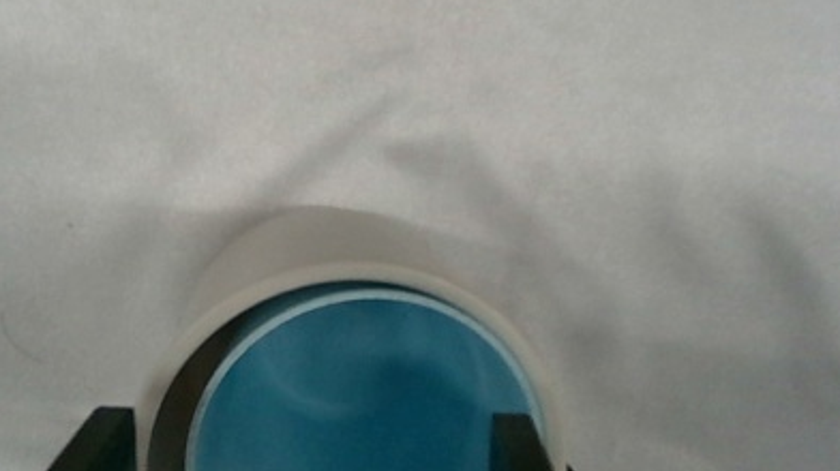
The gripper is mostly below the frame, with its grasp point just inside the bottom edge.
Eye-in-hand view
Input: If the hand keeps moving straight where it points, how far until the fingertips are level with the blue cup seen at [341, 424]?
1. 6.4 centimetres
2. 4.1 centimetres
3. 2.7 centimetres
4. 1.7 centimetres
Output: 1.
